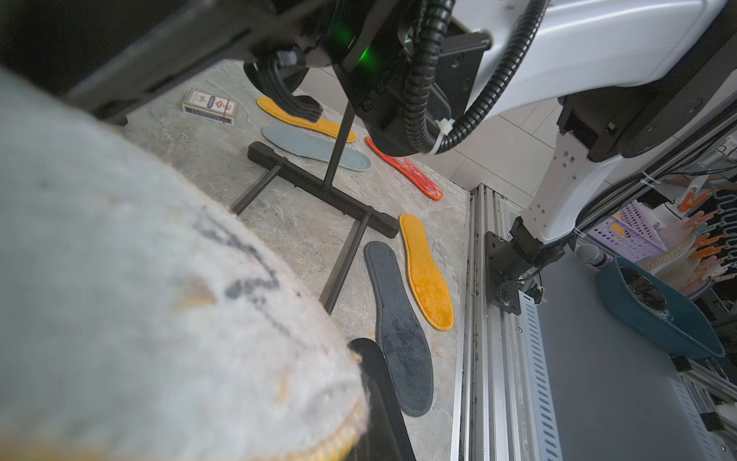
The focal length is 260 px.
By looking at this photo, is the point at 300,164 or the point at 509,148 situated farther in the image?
the point at 509,148

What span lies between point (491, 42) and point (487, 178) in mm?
699

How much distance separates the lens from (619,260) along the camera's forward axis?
2.275 ft

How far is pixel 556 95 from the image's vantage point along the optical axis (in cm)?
22.0

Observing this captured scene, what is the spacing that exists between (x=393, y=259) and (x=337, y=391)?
40.6 cm

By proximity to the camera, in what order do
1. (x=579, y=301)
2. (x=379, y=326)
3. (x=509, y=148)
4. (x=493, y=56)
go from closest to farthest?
(x=493, y=56), (x=379, y=326), (x=579, y=301), (x=509, y=148)

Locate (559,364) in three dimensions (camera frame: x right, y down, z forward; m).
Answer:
(0.348, 0.229, 0.479)

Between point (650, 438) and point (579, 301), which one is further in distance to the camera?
point (579, 301)

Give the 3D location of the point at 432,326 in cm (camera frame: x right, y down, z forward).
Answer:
(10.3, 14.7, 42.5)

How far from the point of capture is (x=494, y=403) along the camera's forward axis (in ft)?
1.254

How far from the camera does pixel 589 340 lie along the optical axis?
1.813 ft

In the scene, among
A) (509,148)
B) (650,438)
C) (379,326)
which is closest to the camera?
(379,326)

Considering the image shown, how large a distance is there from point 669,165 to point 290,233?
78.1cm

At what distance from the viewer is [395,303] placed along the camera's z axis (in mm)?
413

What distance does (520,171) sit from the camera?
766 millimetres

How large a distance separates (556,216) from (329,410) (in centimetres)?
44.8

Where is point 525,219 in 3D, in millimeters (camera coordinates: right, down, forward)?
(276, -16, 471)

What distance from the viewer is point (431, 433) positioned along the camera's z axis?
32.4cm

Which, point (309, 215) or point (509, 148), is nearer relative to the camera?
point (309, 215)

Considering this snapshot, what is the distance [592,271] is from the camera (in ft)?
2.442

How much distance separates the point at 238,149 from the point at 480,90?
1.485 ft

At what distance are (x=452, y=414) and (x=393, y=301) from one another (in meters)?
0.162

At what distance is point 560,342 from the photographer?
51.5 cm
